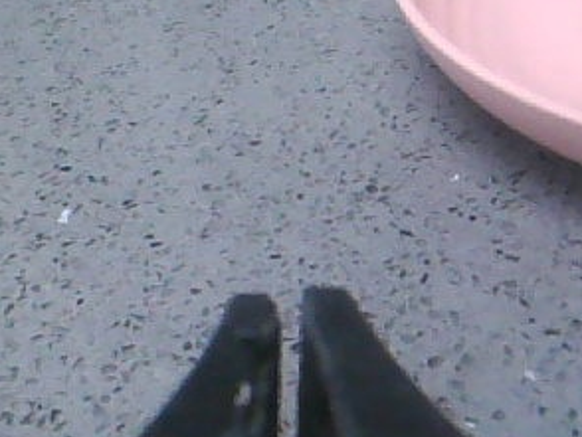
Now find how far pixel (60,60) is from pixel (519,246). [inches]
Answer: around 5.7 inches
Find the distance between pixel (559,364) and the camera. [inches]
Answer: around 6.7 inches
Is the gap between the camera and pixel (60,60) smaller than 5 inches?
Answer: no
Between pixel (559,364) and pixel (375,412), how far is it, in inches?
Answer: around 3.7 inches
